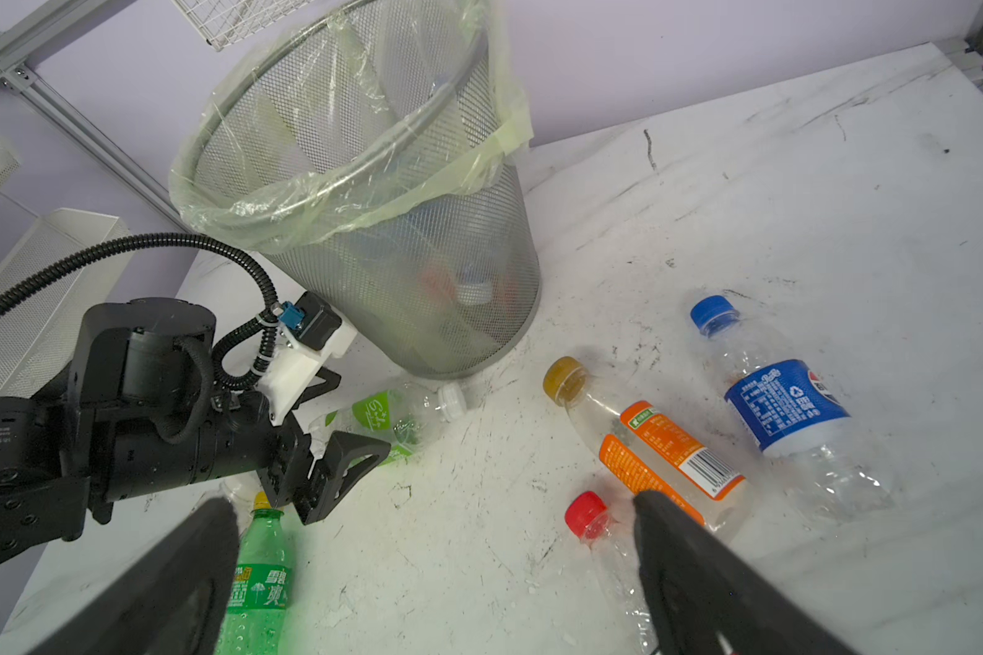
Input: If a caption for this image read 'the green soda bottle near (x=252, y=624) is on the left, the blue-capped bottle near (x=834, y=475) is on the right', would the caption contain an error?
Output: no
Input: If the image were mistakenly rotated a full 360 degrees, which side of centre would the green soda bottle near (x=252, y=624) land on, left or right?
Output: left
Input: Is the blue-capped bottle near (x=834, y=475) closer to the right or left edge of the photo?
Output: right
